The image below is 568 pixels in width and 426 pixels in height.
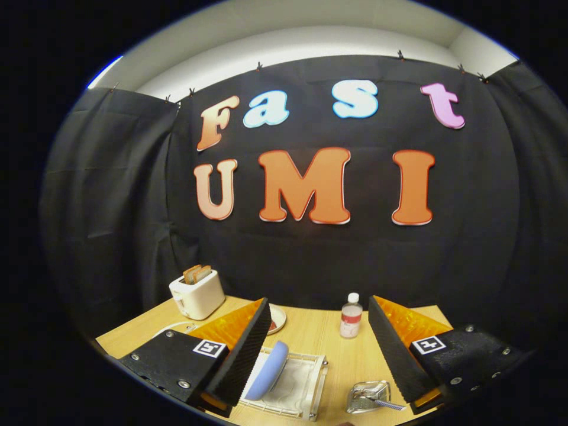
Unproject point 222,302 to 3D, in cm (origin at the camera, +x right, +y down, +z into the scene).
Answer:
(-27.2, 41.3, 69.4)

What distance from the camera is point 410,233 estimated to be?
1.853 feet

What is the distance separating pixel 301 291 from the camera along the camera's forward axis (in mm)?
746

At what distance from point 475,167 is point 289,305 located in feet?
3.353

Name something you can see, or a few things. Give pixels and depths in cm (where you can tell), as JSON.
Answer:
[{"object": "bench", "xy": [312, 337], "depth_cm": 47.3}, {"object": "spoon", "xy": [386, 404]}, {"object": "dish rack", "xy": [312, 384]}, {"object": "blue plate", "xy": [268, 370]}]

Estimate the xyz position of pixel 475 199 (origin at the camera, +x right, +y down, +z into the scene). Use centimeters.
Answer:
(68.4, -7.2, 44.4)

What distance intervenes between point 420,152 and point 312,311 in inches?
30.14

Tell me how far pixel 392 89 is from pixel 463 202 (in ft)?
1.888

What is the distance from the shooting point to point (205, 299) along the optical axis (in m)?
0.597

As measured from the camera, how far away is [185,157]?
0.919 metres

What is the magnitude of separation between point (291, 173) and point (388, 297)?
0.674 meters

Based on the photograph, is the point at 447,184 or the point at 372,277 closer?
the point at 447,184

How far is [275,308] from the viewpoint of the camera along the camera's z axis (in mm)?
629

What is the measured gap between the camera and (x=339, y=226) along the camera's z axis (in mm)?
661

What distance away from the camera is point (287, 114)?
0.703 m

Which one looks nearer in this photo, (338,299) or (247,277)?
(338,299)

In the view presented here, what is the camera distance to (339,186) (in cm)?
64.7
